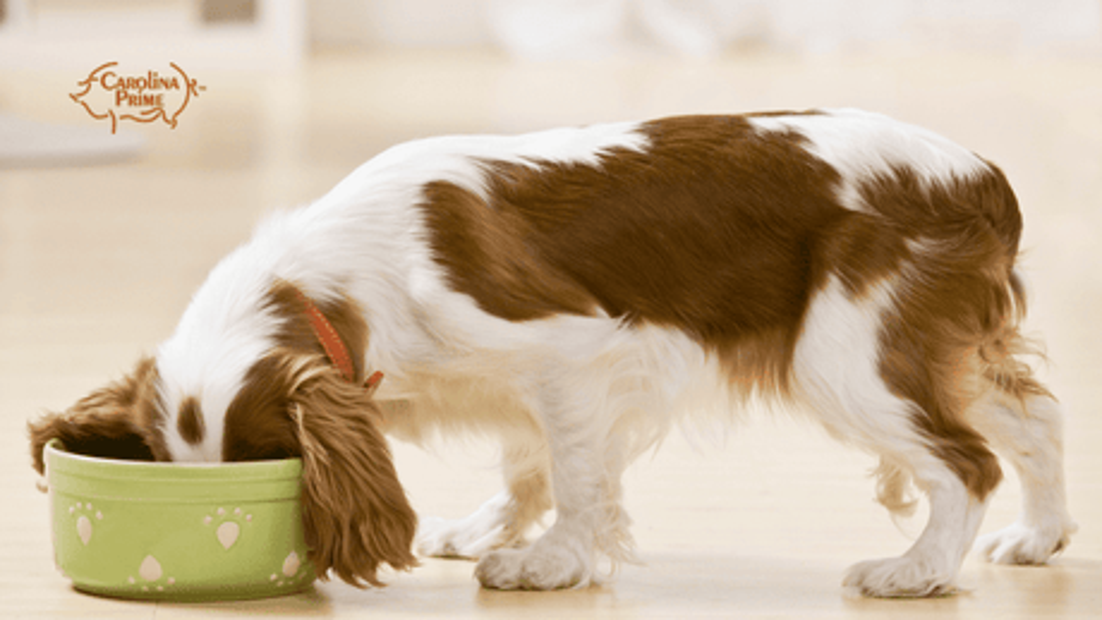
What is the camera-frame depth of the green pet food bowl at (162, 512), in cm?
497.3
